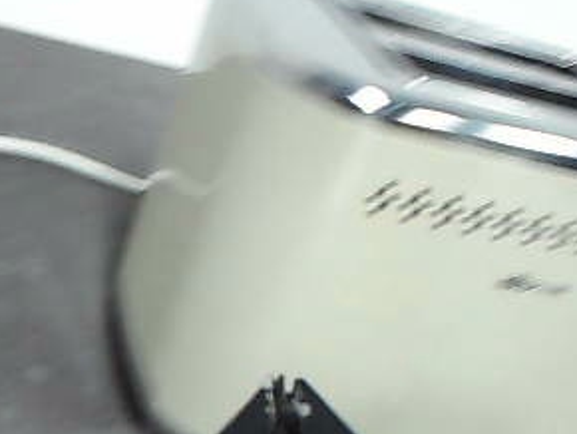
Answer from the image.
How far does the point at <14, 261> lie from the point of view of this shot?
460 millimeters.
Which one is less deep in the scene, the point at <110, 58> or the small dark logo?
The small dark logo.
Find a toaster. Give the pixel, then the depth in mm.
<432, 289>, 332 millimeters
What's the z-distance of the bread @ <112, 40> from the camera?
No bread in view.
